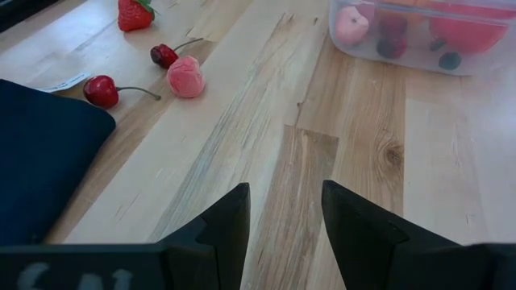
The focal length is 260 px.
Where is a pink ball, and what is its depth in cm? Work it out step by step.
Position in the image: (185, 77)
Edges: (178, 59), (192, 97)
Apparent size = sqrt((192 - 178)^2 + (97 - 59)^2) = 40 px
Actual size: about 3.0 cm
Depth = focal length * actual size / apparent size = 260 * 3.0 / 40 = 19.5 cm
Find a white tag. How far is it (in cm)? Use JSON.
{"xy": [61, 85], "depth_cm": 20.8}
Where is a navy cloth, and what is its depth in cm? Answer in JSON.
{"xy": [56, 129], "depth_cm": 16.8}
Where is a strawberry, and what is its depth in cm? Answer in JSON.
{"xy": [131, 12], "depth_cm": 25.7}
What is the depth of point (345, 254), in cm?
8.3
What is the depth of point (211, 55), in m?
0.246
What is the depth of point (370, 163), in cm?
17.1
